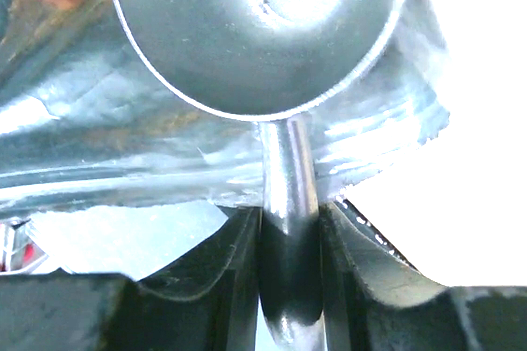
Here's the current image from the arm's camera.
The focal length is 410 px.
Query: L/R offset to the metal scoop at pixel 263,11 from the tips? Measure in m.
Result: Left 0.007 m.
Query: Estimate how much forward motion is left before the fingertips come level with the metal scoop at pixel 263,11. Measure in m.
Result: 0.039 m.
